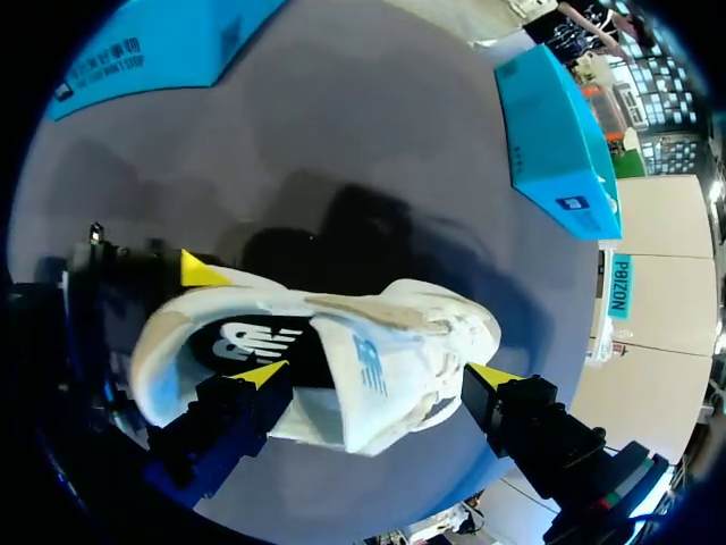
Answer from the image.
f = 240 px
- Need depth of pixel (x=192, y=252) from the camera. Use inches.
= 5.8
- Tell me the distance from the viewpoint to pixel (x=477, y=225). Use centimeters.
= 27.3
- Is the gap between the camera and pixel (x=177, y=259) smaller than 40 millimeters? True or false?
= False.
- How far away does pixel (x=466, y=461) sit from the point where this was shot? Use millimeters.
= 308
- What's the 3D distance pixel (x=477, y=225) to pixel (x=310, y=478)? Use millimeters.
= 364
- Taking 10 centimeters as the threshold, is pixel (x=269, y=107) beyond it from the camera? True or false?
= True.
